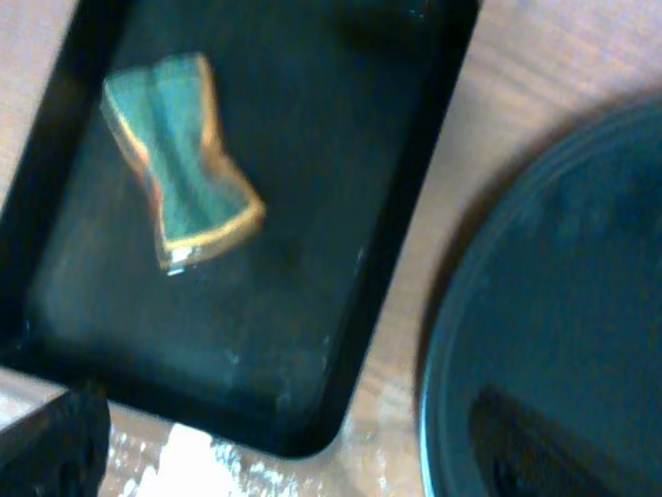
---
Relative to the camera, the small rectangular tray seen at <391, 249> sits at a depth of 236 mm.
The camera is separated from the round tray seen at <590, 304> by 275 mm.
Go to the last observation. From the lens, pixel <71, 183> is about 235 mm away.
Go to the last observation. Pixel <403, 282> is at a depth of 265 mm.
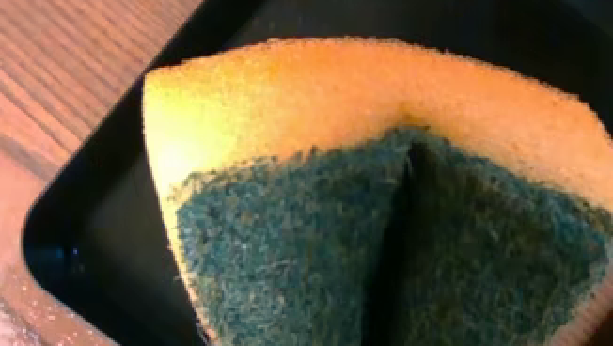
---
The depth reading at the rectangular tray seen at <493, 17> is 290 mm.
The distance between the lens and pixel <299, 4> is 288 mm.
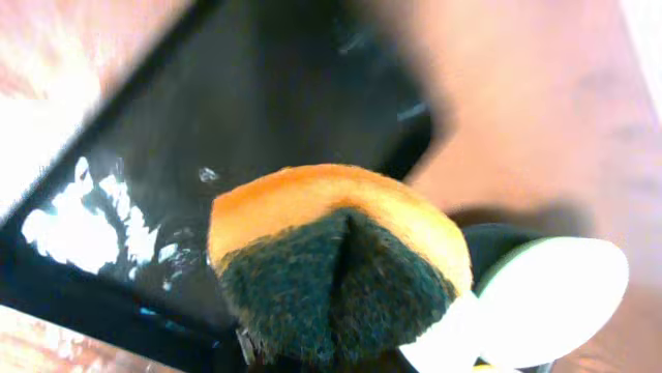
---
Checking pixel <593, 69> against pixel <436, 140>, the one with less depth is pixel <436, 140>.
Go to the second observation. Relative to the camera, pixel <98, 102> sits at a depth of 282 mm.
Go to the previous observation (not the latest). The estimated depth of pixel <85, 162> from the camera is 244 mm.
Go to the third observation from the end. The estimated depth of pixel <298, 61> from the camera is 255 mm.
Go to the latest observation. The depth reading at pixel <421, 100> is 298 mm.
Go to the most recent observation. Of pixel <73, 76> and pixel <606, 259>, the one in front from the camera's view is pixel <73, 76>.
